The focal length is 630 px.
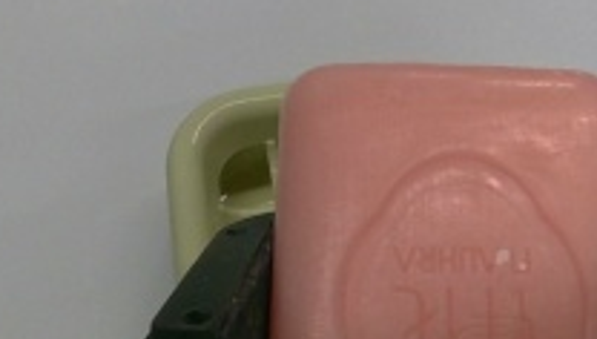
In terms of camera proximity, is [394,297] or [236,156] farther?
[236,156]

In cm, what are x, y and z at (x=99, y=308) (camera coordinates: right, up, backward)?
(-5.2, -3.7, -16.9)

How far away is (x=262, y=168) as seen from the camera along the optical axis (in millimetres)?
170

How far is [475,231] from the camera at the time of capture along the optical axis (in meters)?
0.078

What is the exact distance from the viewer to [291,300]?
0.080 m

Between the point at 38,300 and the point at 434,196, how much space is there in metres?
0.129

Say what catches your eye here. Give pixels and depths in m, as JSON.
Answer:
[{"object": "soap", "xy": [463, 311], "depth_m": 0.075}, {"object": "dish", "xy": [210, 162], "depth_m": 0.158}]

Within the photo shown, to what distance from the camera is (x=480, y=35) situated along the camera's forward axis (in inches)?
8.09

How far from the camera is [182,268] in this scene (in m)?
0.137

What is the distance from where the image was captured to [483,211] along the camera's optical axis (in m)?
0.079

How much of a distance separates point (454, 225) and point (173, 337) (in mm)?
37

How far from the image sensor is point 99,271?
174 millimetres

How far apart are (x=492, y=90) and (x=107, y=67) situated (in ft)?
0.490

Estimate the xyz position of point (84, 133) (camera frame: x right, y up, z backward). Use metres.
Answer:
(-0.062, 0.010, -0.195)

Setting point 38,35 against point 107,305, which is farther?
point 38,35

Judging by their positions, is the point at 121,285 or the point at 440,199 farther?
the point at 121,285

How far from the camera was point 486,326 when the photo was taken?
0.074 metres

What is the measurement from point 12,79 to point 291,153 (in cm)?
14.8
